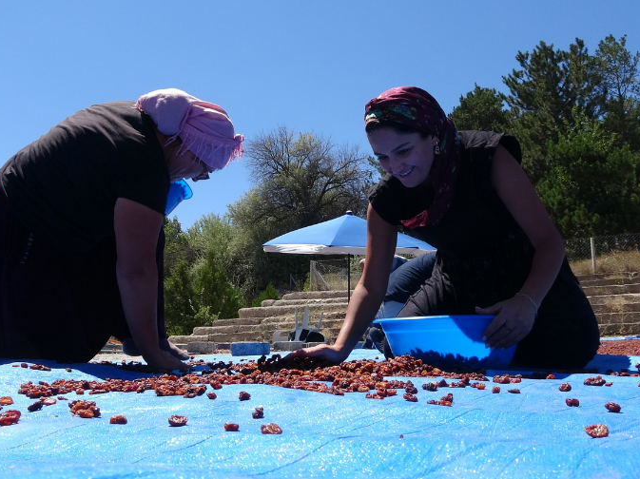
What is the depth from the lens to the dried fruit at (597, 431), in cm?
108.0
